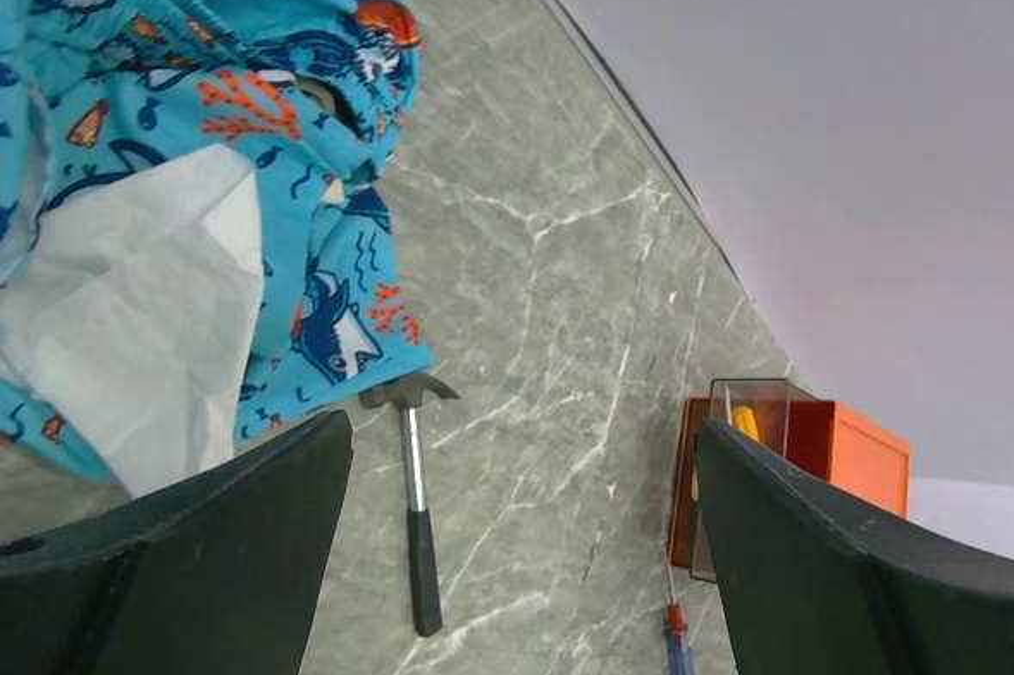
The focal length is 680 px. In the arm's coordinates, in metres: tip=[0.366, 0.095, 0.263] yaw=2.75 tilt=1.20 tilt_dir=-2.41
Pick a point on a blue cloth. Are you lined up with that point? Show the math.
Blue cloth: at (155, 45)
Where the gripper would land, going straight down: (198, 426)
Offset right in the picture ≈ -0.024 m
Offset up in the picture ≈ 0.159 m
Picture right, in the arm's axes = (cos(yaw), sin(yaw)) = (cos(2.75), sin(2.75)) = (-0.924, 0.382)
Picture up, in the arm's axes = (-sin(yaw), cos(yaw)) = (-0.382, -0.924)
Move = offset right × picture right + offset up × picture up = -0.024 × (-0.924, 0.382) + 0.159 × (-0.382, -0.924) = (-0.039, -0.156) m
Target = tip + move = (0.366, 0.095) + (-0.039, -0.156) = (0.327, -0.061) m
Length of the move = √((-0.039)² + (-0.156)²) = 0.161 m
Lined up (within 0.02 m)? 0.161 ≥ 0.02, so no
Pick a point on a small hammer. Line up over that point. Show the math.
Small hammer: at (407, 390)
Where the gripper would land, going straight down: (198, 426)
Offset right in the picture ≈ 0.138 m
Offset up in the picture ≈ 0.025 m
Picture right, in the arm's axes = (cos(yaw), sin(yaw)) = (cos(2.75), sin(2.75)) = (-0.924, 0.382)
Picture up, in the arm's axes = (-sin(yaw), cos(yaw)) = (-0.382, -0.924)
Move = offset right × picture right + offset up × picture up = 0.138 × (-0.924, 0.382) + 0.025 × (-0.382, -0.924) = (-0.137, 0.030) m
Target = tip + move = (0.366, 0.095) + (-0.137, 0.030) = (0.229, 0.125) m
Length of the move = √((-0.137)² + 0.030²) = 0.140 m
Lined up before the move (within 0.02 m)? 0.140 ≥ 0.02, so no
